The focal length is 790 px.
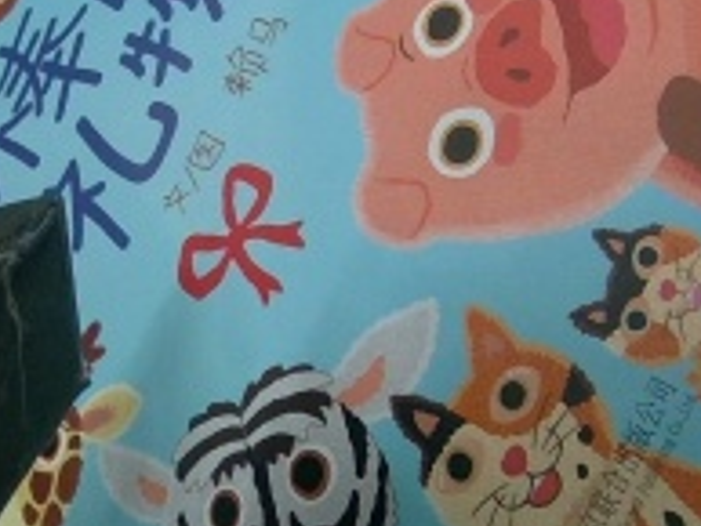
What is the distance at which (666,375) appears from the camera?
75 millimetres

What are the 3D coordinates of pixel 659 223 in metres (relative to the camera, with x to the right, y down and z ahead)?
(0.031, -0.004, 0.078)

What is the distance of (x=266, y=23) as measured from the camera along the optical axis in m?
0.111

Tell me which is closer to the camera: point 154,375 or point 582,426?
point 582,426

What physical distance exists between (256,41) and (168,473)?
0.060 metres

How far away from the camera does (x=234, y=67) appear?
0.113 metres

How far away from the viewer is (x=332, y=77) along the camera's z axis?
0.336ft

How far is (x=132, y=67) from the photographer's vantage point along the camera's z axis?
129 millimetres

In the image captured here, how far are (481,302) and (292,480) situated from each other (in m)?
0.031

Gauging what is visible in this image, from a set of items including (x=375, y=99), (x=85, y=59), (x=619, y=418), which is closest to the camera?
(x=619, y=418)

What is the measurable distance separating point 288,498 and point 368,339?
0.069ft

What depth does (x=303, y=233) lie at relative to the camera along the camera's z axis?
99mm

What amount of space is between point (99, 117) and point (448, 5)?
2.57 inches

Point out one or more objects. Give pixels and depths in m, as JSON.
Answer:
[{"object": "cover", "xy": [473, 136], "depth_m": 0.090}]

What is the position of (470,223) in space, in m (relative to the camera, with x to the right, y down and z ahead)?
(0.014, -0.005, 0.088)

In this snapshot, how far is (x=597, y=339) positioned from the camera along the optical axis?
0.079 m

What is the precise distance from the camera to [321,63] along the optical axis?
0.104 meters

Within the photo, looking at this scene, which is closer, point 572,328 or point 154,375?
point 572,328
